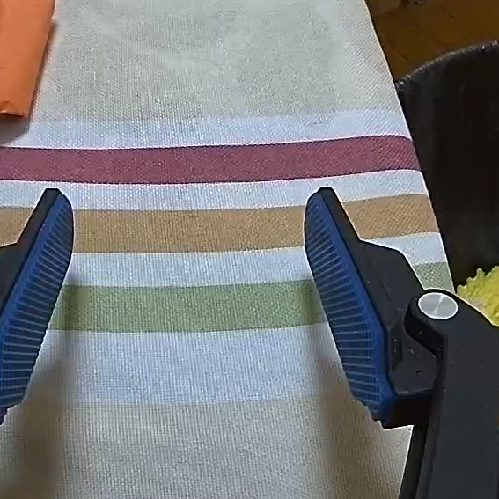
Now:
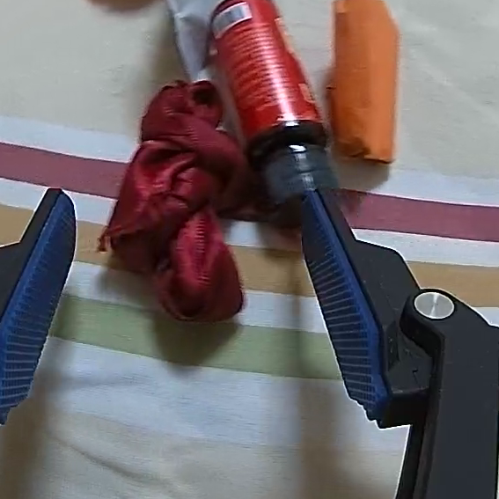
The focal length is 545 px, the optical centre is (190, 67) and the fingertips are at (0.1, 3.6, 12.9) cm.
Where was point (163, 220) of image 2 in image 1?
out of view
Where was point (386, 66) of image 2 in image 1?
[20, 25]
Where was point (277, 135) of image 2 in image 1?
out of view
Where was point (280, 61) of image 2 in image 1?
out of view
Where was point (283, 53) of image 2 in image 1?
out of view
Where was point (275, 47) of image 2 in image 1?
out of view
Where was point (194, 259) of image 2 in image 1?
out of view
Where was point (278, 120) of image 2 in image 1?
out of view
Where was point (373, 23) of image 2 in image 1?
out of view
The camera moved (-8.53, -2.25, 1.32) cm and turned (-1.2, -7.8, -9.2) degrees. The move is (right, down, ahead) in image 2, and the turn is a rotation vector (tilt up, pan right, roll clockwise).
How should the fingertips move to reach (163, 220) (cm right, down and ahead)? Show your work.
Match in image 1: out of view, so can't triangulate
Depth: about 11.5 cm
Right of the camera = (x - centre x) * depth / focal length = (163 - 190) * 11.5 / 545 = -0.6 cm
Down from the camera = (y - centre y) * depth / focal length = (220 - 67) * 11.5 / 545 = 3.2 cm
Offset = (right, down, depth) - fingertips = (-0.6, 3.2, 11.5) - (0.1, 3.6, 12.9) = (-0.7, -0.4, -1.4) cm
Would the fingertips close on that exact spot? yes
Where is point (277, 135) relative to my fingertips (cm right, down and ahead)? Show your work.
Match in image 1: out of view, so can't triangulate
Depth: about 13.5 cm
Right of the camera = (x - centre x) * depth / focal length = (277 - 190) * 13.5 / 545 = 2.2 cm
Down from the camera = (y - centre y) * depth / focal length = (135 - 67) * 13.5 / 545 = 1.7 cm
Offset = (right, down, depth) - fingertips = (2.2, 1.7, 13.5) - (0.1, 3.6, 12.9) = (2.1, -1.9, 0.6) cm
Would the fingertips close on that exact spot? maybe
